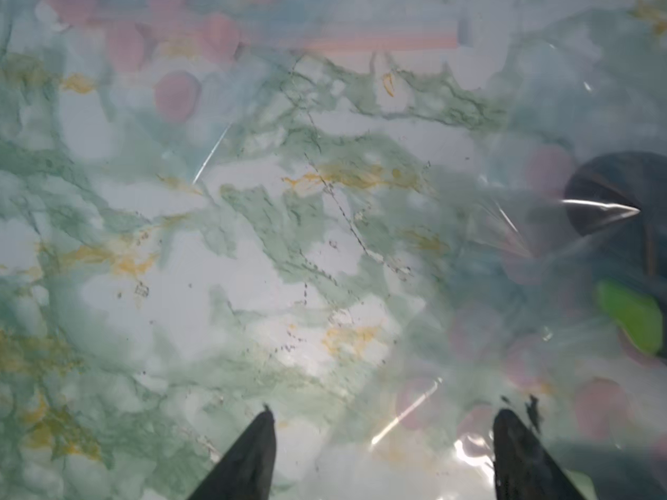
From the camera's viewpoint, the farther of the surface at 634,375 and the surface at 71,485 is the surface at 71,485.
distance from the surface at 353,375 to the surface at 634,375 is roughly 14.1 centimetres
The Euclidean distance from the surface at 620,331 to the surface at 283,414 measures 18.0 centimetres.
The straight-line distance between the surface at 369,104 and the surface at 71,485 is 27.4 centimetres.
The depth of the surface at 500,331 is 17.7 centimetres.
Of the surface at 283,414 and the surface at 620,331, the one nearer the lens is the surface at 620,331.
